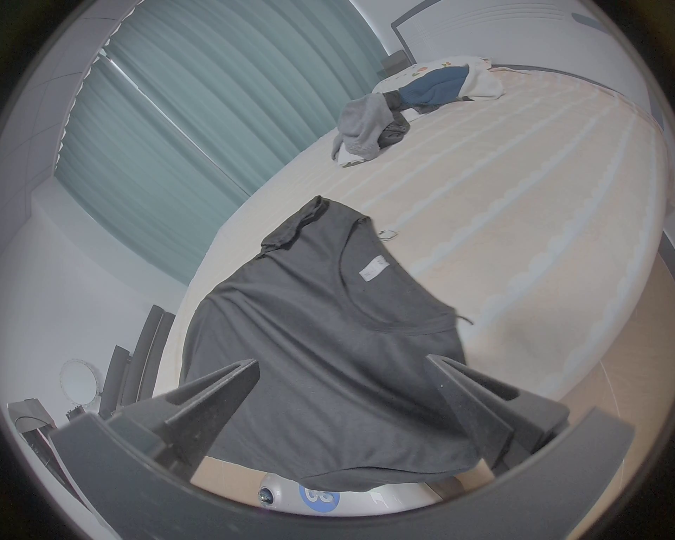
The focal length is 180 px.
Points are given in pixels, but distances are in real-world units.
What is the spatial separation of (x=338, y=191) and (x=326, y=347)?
0.311 meters

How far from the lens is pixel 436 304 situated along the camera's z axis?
144 millimetres

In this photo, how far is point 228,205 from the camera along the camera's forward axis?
149.4cm

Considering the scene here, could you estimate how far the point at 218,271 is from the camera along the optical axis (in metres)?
0.604

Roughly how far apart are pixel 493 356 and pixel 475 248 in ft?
0.320

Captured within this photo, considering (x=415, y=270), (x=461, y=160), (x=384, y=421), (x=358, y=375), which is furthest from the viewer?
(x=461, y=160)

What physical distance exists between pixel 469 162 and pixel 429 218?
0.413 feet

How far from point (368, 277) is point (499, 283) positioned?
13.0 centimetres

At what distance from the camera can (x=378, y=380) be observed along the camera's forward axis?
131mm

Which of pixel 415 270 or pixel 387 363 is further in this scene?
pixel 415 270

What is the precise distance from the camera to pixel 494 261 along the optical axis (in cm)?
13.0

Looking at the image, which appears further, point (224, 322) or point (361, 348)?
point (224, 322)

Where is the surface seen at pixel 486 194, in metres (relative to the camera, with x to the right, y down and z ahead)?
(0.174, -0.089, 0.164)

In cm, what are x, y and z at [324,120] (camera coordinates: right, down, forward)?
(-9.6, -118.0, 118.2)

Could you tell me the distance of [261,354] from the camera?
0.731ft

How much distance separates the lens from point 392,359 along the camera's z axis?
5.31 inches

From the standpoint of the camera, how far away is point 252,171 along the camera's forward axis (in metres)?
1.349

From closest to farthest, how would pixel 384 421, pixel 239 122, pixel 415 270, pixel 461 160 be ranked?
pixel 384 421
pixel 415 270
pixel 461 160
pixel 239 122

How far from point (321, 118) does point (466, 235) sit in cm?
155.4

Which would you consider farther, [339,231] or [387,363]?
[339,231]

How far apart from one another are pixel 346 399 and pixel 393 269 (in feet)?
0.440

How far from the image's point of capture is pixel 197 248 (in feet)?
5.634

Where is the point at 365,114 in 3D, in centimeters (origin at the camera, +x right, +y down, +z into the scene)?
(6.6, -35.6, 33.3)
